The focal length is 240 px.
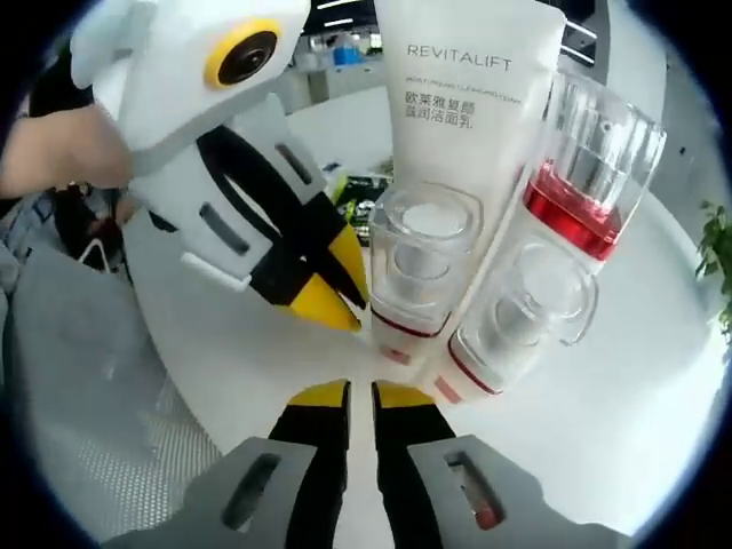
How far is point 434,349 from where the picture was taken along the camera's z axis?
0.291ft

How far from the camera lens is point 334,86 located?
2.13 m

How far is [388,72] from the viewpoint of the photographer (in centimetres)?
6.1

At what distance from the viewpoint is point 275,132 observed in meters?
0.10

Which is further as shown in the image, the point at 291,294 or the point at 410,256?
the point at 291,294

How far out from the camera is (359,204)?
25.5 centimetres

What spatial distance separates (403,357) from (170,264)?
28.7 centimetres

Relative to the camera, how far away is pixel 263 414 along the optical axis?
0.444 ft

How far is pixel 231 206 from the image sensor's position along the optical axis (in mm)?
85

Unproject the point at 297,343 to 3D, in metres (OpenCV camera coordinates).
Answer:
(-0.047, 0.049, 0.167)

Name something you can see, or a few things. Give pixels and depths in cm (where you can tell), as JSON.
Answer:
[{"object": "tall white Revitalift tube", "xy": [469, 103], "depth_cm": 5.4}, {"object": "red band", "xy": [572, 217]}, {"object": "white mesh basket", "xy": [103, 412]}]

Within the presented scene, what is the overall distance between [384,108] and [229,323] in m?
0.62

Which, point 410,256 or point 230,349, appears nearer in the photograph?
point 410,256

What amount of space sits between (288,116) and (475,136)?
0.69m

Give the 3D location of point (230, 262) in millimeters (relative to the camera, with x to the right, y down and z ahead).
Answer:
(-52, -5, 86)

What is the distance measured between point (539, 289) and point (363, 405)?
13.0cm

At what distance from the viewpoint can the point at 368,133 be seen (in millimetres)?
403

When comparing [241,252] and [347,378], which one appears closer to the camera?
[241,252]
